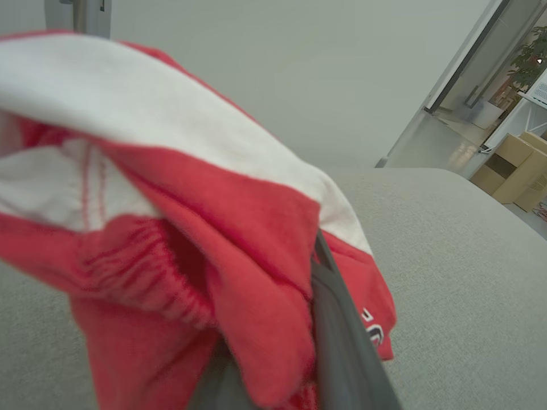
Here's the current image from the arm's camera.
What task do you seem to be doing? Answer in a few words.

Picking up or handling a cloth item.

the depth at the point at <536, 122>, in centimetres? No need to be exact. Leave out the unit.

270

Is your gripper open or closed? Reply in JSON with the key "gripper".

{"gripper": "closed"}

How far from the camera would you say the point at <275, 52> is, in centimetres? No need to be exact. Leave out the unit.

61

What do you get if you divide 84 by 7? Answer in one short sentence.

84 divided by 7 is 12.

From the camera's point of view, which is nearer: the spot near <487, 257> or the point at <272, 67>?

spot near <487, 257>

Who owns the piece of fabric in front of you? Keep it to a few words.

Can't tell from the photo.

Checking: how far is the spot near <487, 257> from the point at <458, 314>, in centimetres? No need to be exact. Leave out the unit.

22

